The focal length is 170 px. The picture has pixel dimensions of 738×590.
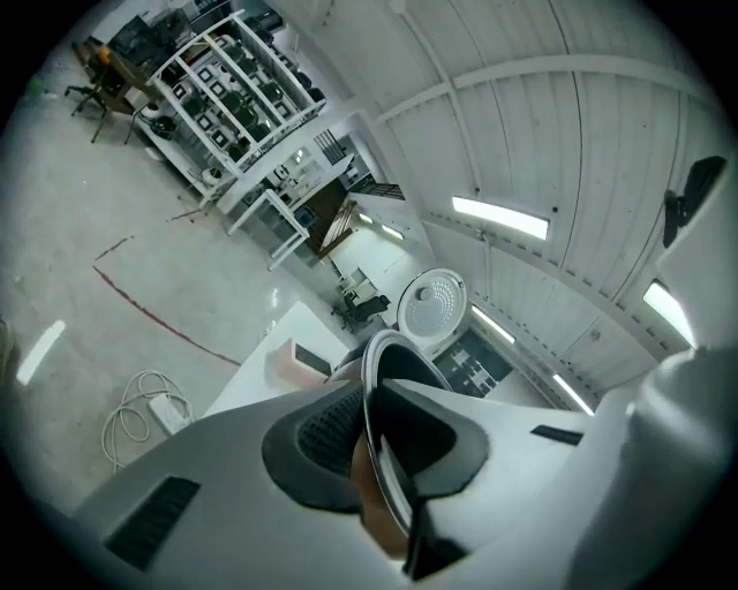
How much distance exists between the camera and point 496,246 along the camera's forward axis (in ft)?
6.952

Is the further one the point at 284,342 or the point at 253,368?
the point at 284,342

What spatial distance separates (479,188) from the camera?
5.968 ft

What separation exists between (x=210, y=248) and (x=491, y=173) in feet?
10.337

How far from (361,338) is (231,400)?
3354 millimetres

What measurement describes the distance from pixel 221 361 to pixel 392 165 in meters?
3.444

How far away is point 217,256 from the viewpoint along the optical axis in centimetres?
140.1

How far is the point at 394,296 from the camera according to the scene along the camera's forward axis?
4.045 meters

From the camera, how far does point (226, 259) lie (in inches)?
59.61

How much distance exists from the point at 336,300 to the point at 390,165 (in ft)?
9.334

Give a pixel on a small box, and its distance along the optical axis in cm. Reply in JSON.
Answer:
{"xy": [296, 362], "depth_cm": 30.3}

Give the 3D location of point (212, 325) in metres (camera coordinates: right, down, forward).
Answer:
(-1.078, 0.215, 0.942)

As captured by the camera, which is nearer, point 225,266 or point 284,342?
point 284,342

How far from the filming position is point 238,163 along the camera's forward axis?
1.433 metres

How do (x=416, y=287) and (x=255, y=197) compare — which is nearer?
(x=416, y=287)

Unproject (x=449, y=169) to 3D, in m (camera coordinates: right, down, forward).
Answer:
(1.122, -1.778, 2.050)

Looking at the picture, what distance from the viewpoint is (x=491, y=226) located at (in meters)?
2.123

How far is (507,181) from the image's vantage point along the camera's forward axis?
4.654 ft
